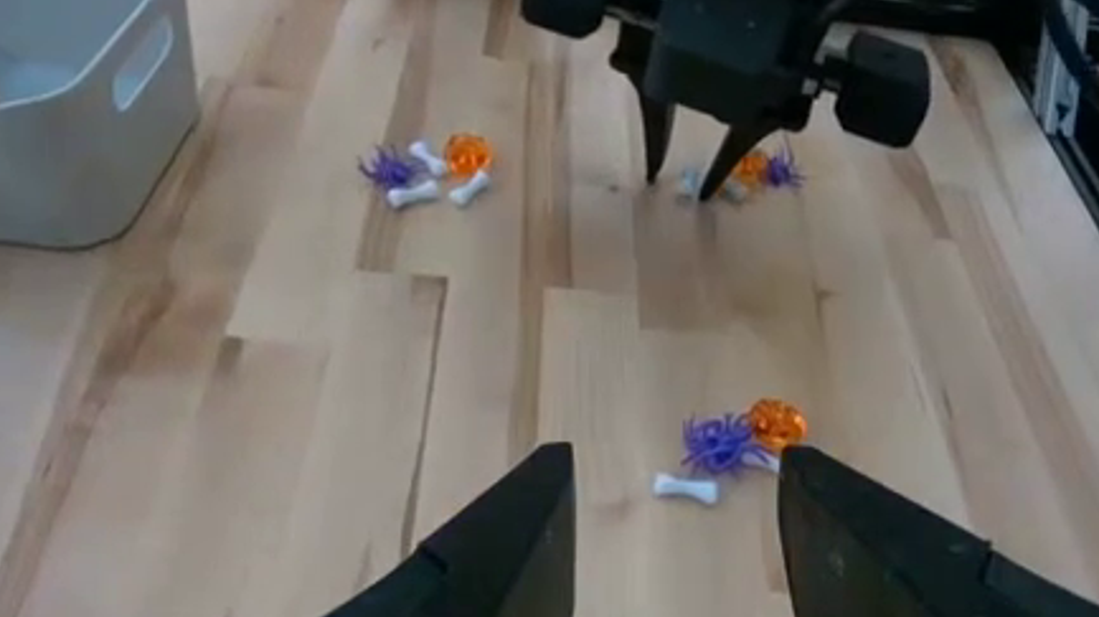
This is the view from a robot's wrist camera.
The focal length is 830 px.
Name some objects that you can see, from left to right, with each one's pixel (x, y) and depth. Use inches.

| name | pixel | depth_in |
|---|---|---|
| purple plastic spider | [389, 168] | 16.3 |
| orange pumpkin | [465, 156] | 16.6 |
| purple plastic spider | [727, 443] | 13.1 |
| orange pumpkin | [777, 425] | 13.3 |

